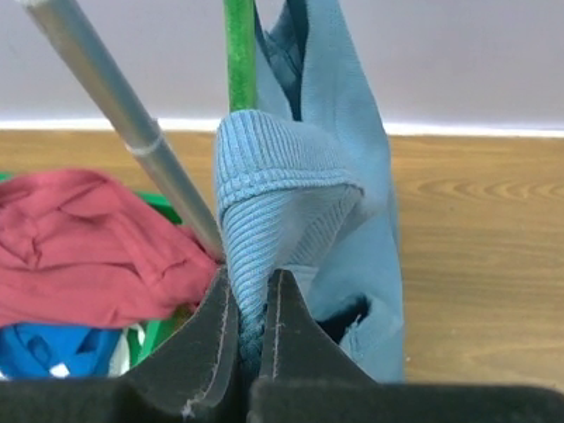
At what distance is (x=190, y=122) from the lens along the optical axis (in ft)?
2.20

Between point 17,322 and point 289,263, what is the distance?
47.7cm

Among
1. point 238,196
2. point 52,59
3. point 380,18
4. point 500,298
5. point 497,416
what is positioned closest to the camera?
point 497,416

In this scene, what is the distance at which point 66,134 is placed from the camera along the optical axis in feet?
2.33

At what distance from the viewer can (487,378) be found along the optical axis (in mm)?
485

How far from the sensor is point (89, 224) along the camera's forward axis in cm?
56.2

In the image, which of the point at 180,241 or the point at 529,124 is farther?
the point at 529,124

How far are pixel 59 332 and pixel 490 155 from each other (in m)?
0.47

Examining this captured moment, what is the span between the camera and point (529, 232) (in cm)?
53.2

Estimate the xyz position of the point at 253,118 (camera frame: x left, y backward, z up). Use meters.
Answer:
(0.006, -0.124, 0.021)

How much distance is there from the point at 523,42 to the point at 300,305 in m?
0.45

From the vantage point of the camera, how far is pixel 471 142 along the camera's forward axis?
1.920ft

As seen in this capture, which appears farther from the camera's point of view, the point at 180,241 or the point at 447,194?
the point at 447,194

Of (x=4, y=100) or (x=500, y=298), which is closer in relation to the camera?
(x=500, y=298)

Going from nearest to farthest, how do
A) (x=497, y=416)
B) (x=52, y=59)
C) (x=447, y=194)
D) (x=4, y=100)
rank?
(x=497, y=416)
(x=447, y=194)
(x=52, y=59)
(x=4, y=100)

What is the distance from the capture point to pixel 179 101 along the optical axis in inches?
25.33

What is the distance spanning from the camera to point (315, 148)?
0.14 m

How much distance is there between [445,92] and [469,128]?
0.207ft

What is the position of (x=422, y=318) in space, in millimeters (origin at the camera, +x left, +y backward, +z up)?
(-132, -519, -100)

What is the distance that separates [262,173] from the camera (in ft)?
0.40

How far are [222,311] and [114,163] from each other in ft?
1.96

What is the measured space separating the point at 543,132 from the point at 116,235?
0.45 m

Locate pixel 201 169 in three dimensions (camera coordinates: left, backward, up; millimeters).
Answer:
(93, -642, 49)
